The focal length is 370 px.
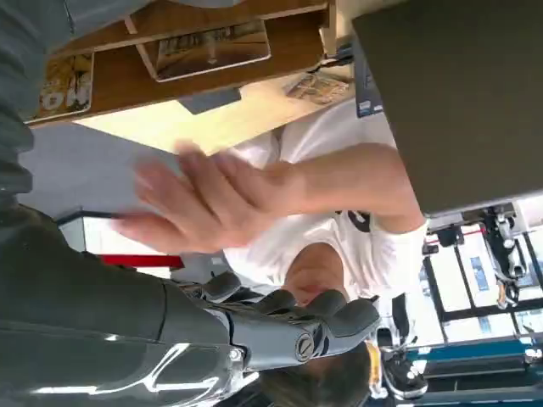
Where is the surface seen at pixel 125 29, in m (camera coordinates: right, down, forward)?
(-0.075, -0.089, 0.190)

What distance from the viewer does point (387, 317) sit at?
176.6 cm

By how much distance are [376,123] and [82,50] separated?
1.863 feet

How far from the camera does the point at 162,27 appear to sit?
18.9 centimetres

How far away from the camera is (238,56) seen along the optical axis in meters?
0.18

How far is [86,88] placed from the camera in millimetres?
180

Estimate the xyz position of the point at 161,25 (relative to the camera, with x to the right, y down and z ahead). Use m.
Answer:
(-0.056, -0.092, 0.189)

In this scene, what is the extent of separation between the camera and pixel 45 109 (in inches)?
7.08

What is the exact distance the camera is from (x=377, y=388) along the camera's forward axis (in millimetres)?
1908

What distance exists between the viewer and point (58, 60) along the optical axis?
19.2 centimetres

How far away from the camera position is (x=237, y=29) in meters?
0.19

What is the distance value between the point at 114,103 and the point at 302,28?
123mm

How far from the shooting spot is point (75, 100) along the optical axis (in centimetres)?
17.9

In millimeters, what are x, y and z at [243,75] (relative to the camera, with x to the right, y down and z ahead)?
(-16, -73, 210)
